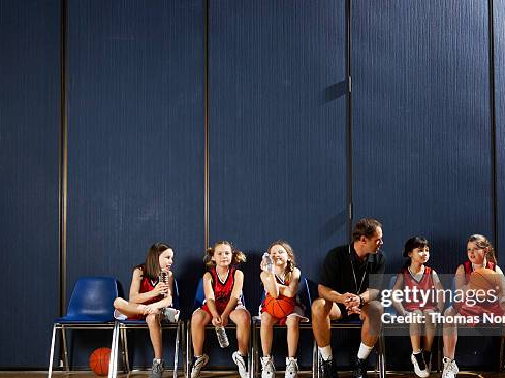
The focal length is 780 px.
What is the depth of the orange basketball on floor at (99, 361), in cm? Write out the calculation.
Opposite edges: (99, 347), (100, 376)
Physical span: about 21.7 cm
Apparent span = sqrt((100 - 99)^2 + (376 - 347)^2) = 29 px
Distance = focal length * physical span / apparent span = 780 * 21.7 / 29 = 583.7 cm
